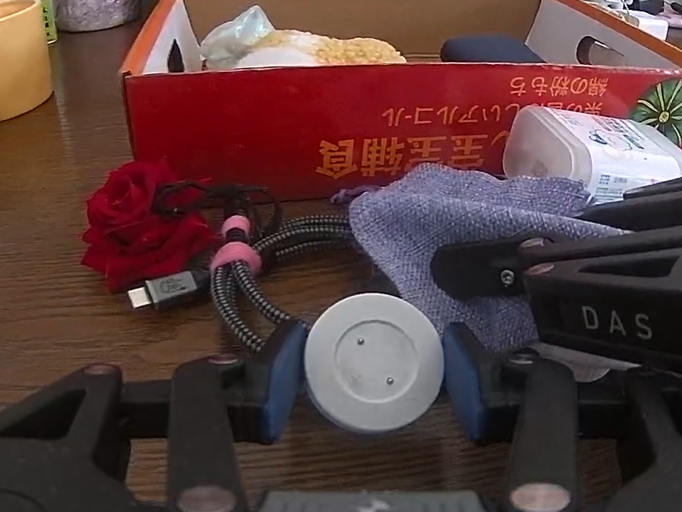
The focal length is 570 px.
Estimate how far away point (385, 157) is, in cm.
27.4
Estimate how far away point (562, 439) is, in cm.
7.3
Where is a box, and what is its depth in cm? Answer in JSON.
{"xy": [292, 130], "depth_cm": 25.5}
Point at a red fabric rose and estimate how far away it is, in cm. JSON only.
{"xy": [134, 244], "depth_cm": 21.0}
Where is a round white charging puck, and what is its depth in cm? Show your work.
Pixel: (372, 358)
Edges: (374, 293), (374, 432)
Apparent size = 432 - 293 = 139 px
Actual size ~ 3.7 cm
Depth = focal length * actual size / apparent size = 570 * 3.7 / 139 = 15.2 cm
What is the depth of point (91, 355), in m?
0.185
